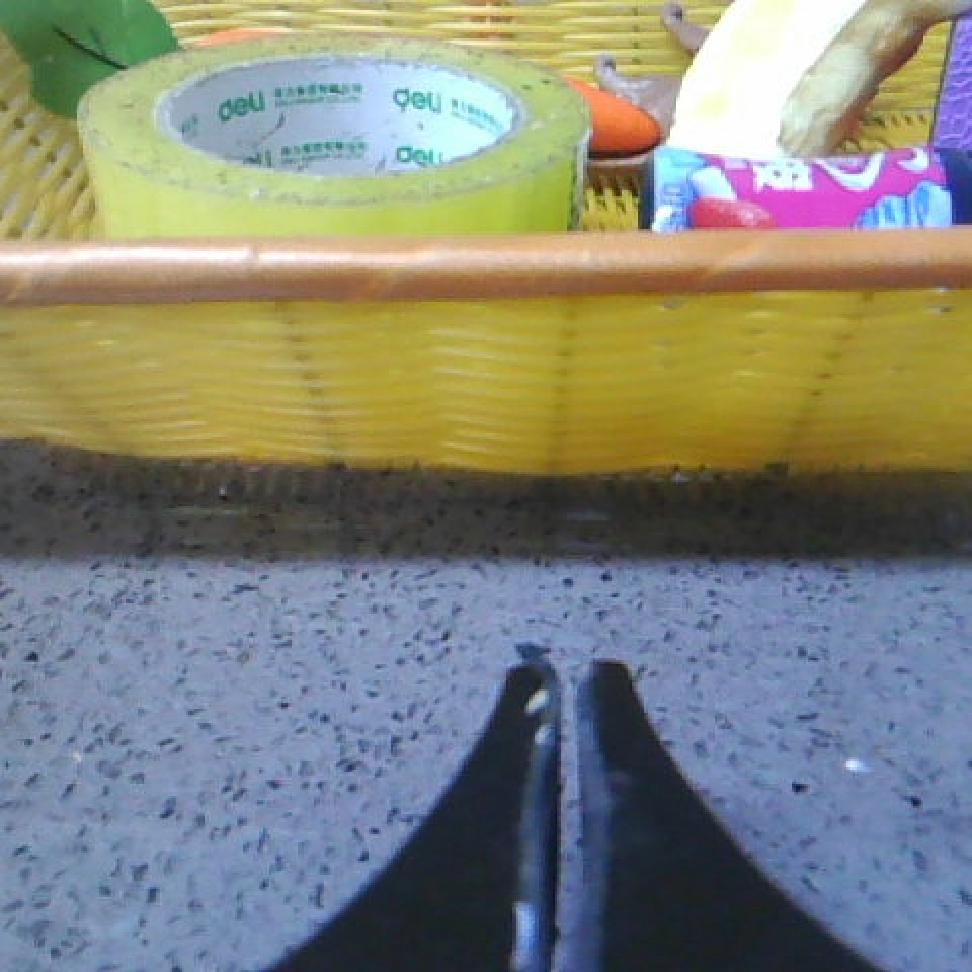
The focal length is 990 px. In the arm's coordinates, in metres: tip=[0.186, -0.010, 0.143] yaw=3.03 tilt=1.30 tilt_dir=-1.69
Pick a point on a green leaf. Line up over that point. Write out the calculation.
Green leaf: pixel (77, 39)
Where the gripper would land: (563, 914)
Offset right in the image ≈ -0.135 m
Offset up in the image ≈ 0.232 m
Image right, in the arm's axes = (cos(yaw), sin(yaw)) = (cos(3.03), sin(3.03)) = (-0.994, 0.111)
Image up, in the arm's axes = (-sin(yaw), cos(yaw)) = (-0.111, -0.994)
Move = offset right · image right + offset up · image up = -0.135 · (-0.994, 0.111) + 0.232 · (-0.111, -0.994) = (0.108, -0.246) m
Goal = tip + move = (0.186, -0.010) + (0.108, -0.246) = (0.294, -0.256) m
Length of the move = √(0.108² + (-0.246)²) = 0.269 m
Lined up to begin with (within 0.02 m)? 0.269 ≥ 0.02, so no
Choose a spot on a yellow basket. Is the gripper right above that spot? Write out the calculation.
Yellow basket: pixel (551, 377)
Where the gripper would land: (563, 914)
Offset right in the image ≈ -0.001 m
Offset up in the image ≈ 0.067 m
Image right, in the arm's axes = (cos(yaw), sin(yaw)) = (cos(3.03), sin(3.03)) = (-0.994, 0.111)
Image up, in the arm's axes = (-sin(yaw), cos(yaw)) = (-0.111, -0.994)
Move = offset right · image right + offset up · image up = -0.001 · (-0.994, 0.111) + 0.067 · (-0.111, -0.994) = (-0.006, -0.067) m
Goal = tip + move = (0.186, -0.010) + (-0.006, -0.067) = (0.180, -0.077) m
Length of the move = √((-0.006)² + (-0.067)²) = 0.067 m
Lined up (within 0.02 m)? 0.067 ≥ 0.02, so no
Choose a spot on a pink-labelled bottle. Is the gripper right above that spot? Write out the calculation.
Pink-labelled bottle: pixel (827, 187)
Where the gripper would land: (563, 914)
Offset right in the image ≈ 0.058 m
Offset up in the image ≈ 0.126 m
Image right, in the arm's axes = (cos(yaw), sin(yaw)) = (cos(3.03), sin(3.03)) = (-0.994, 0.111)
Image up, in the arm's axes = (-sin(yaw), cos(yaw)) = (-0.111, -0.994)
Move = offset right · image right + offset up · image up = 0.058 · (-0.994, 0.111) + 0.126 · (-0.111, -0.994) = (-0.072, -0.119) m
Goal = tip + move = (0.186, -0.010) + (-0.072, -0.119) = (0.114, -0.129) m
Length of the move = √((-0.072)² + (-0.119)²) = 0.139 m
Lined up (within 0.02 m)? 0.139 ≥ 0.02, so no
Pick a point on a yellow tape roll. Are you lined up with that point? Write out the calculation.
Yellow tape roll: pixel (341, 138)
Where the gripper would land: (563, 914)
Offset right in the image ≈ -0.055 m
Offset up in the image ≈ 0.194 m
Image right, in the arm's axes = (cos(yaw), sin(yaw)) = (cos(3.03), sin(3.03)) = (-0.994, 0.111)
Image up, in the arm's axes = (-sin(yaw), cos(yaw)) = (-0.111, -0.994)
Move = offset right · image right + offset up · image up = -0.055 · (-0.994, 0.111) + 0.194 · (-0.111, -0.994) = (0.033, -0.199) m
Goal = tip + move = (0.186, -0.010) + (0.033, -0.199) = (0.219, -0.209) m
Length of the move = √(0.033² + (-0.199)²) = 0.202 m
Lined up (within 0.02 m)? 0.202 ≥ 0.02, so no
